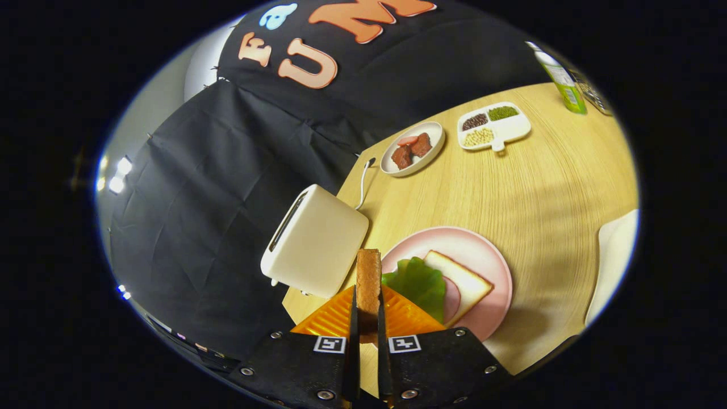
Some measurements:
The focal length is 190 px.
camera to the leafy greens at (419, 284) distance pls
Measure in millimeters. A rough figure will do. Say it as you would aloud.
one hundred eighty-seven millimetres

camera to the white toaster at (315, 247) distance pls
Measure in millimeters. A rough figure will do. Say it as you would aloud.
three hundred seventeen millimetres

camera to the white bread slice at (461, 282) distance pls
Measure in millimeters. A rough figure will do. Say it as you would aloud.
one hundred sixty-six millimetres

camera to the pink plate at (483, 250) distance pls
Measure in millimeters. A rough figure will do. Say it as you would aloud.
one hundred seventy millimetres

camera to the surface at (210, 209) distance pls
Measure in millimeters. A rough figure will do. Say it as you would aloud.
seven hundred twelve millimetres

